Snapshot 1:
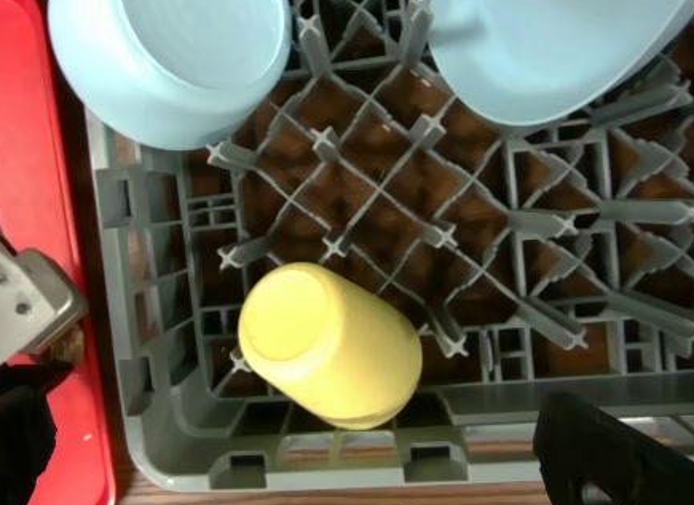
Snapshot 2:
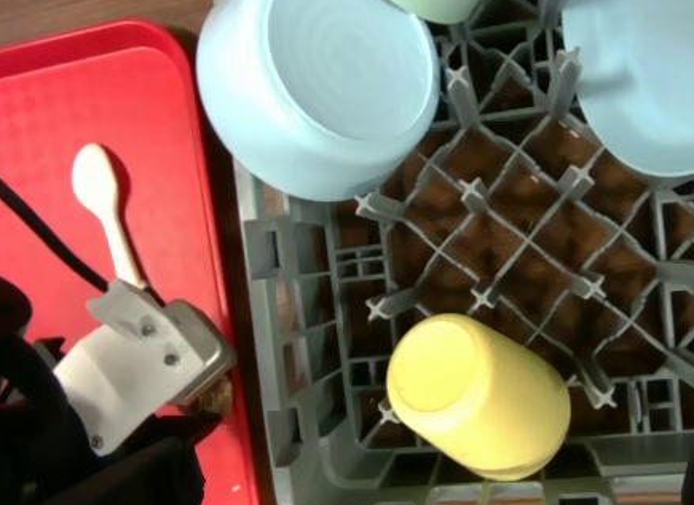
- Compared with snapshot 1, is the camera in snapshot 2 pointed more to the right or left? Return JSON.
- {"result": "left"}
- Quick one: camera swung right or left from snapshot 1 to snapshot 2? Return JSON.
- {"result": "left"}
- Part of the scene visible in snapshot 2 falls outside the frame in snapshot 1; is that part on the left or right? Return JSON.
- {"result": "left"}
